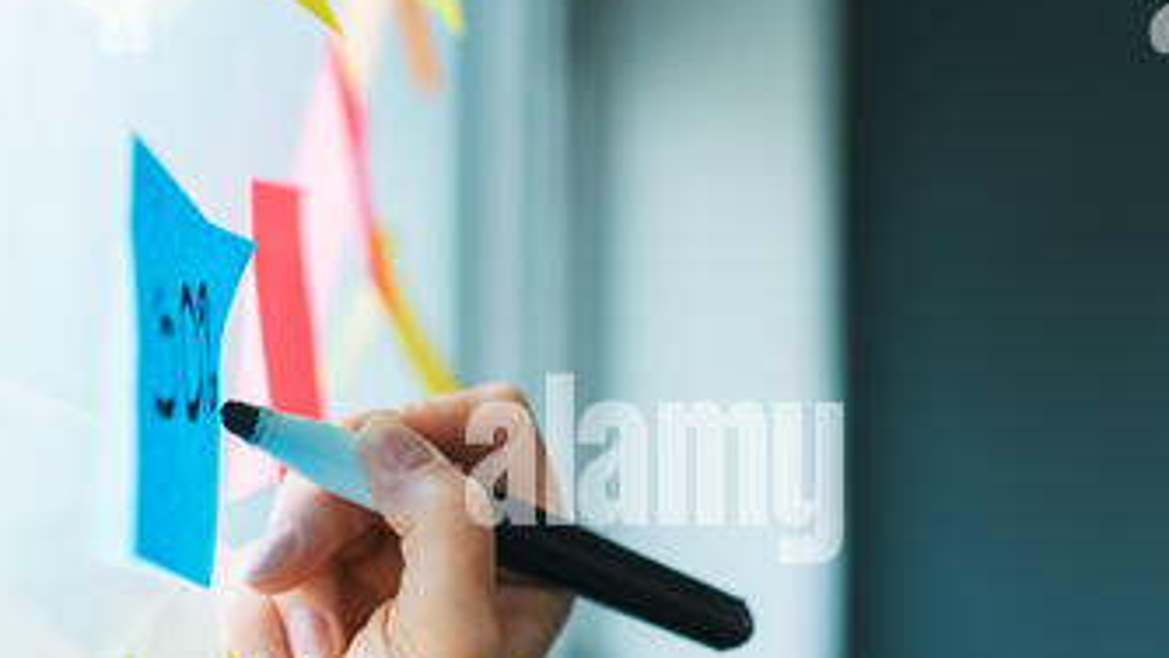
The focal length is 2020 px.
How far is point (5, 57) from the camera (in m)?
0.37
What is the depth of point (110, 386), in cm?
39.0
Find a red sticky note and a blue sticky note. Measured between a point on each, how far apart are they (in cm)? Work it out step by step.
Red sticky note: pixel (285, 302), depth ≈ 49.0 cm
Blue sticky note: pixel (180, 369), depth ≈ 40.0 cm
Gap across the image ≈ 2.3 cm
Depth gap = 49.0 − 40.0 = 9.0 cm
Total distance = √(gap across the image² + depth gap²) = √(2.3² + 9.0²) = 9.3 cm
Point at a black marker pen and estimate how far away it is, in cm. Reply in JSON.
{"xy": [519, 537], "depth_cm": 48.6}
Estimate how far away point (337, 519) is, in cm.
46.7
